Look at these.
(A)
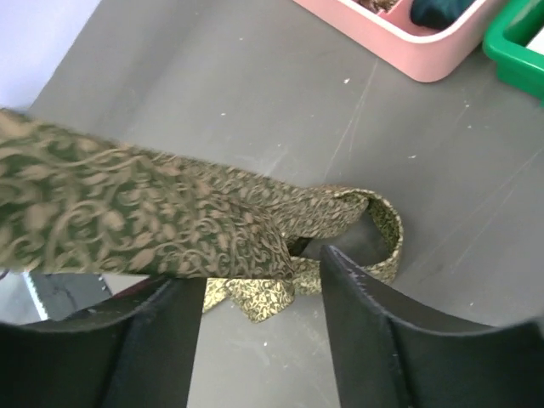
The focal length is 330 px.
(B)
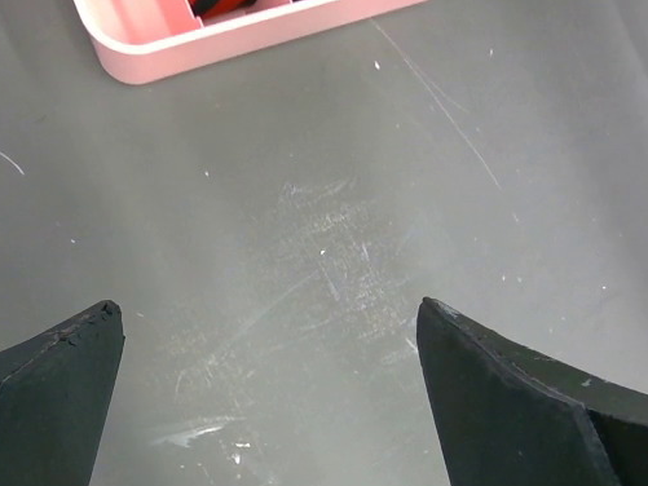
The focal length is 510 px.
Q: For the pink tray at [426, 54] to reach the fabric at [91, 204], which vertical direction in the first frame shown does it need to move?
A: down
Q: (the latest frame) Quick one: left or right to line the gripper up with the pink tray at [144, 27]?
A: left
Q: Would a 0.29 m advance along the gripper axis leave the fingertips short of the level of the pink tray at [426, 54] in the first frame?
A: no
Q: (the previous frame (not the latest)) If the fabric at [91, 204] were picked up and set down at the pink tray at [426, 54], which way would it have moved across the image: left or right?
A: right
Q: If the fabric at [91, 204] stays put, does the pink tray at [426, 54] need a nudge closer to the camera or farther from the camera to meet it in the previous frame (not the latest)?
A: closer
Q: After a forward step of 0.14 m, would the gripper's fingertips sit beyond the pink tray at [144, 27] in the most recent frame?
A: no
